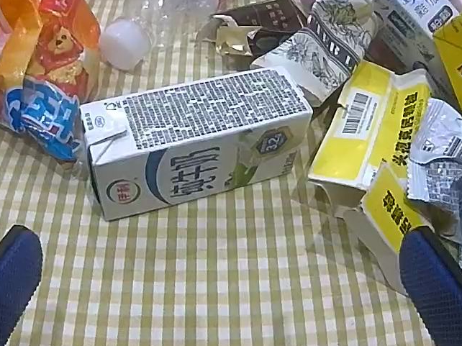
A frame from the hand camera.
If paint floods the photo upward from the bottom, does the paper cup stay clear of it longer than the crumpled blue-white wrapper?
A: no B: yes
Answer:
B
Sweeping the gripper from the image's left edge toward its right edge, which object does it meet first, the paper cup or the crumpled blue-white wrapper?
A: the paper cup B: the crumpled blue-white wrapper
Answer:
A
With x increasing rightward, is the step dx from the crumpled blue-white wrapper to the image centre positive?
A: yes B: no
Answer:
B
To put the orange snack bag seen at (38, 55) at the image centre by turning the camera, should the camera turn left or right?
A: right B: left
Answer:
B
Suppose the photo is turned upside down. Does the paper cup end up nearer the bottom than the crumpled blue-white wrapper?
A: yes B: no
Answer:
A
If the image were rotated by two quarter turns, would the paper cup sit on the right or left?
A: right B: left
Answer:
B
